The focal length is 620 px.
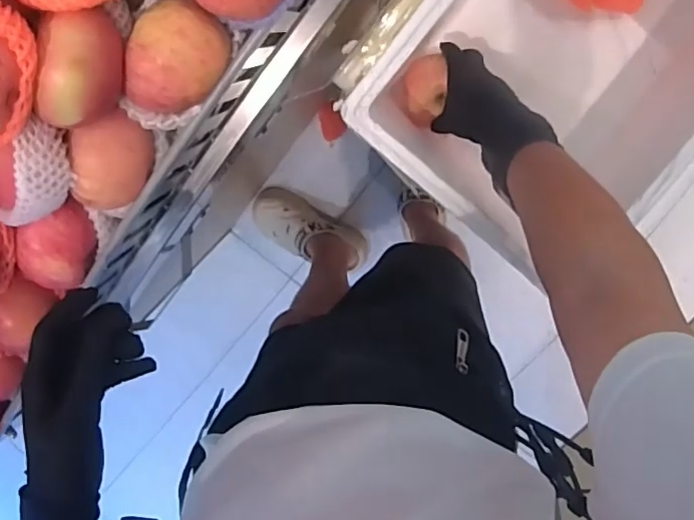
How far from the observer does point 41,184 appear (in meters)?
0.41

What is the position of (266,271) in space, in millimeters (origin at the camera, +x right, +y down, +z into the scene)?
(-194, 29, 1500)

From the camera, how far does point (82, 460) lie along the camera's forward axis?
0.39 metres

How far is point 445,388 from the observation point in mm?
440

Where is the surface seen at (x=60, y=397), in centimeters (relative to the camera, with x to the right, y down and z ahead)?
(-18.3, 9.5, 36.9)

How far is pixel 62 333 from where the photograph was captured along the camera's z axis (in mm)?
401

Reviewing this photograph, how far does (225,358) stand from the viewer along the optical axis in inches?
60.89

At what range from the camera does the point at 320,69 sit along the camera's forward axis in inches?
26.61

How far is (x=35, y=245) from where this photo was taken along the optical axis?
0.47 m

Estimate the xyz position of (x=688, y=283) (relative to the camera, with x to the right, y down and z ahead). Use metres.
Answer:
(0.876, 0.085, 1.423)

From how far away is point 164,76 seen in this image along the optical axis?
395 millimetres

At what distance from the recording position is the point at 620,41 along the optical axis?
0.70 metres
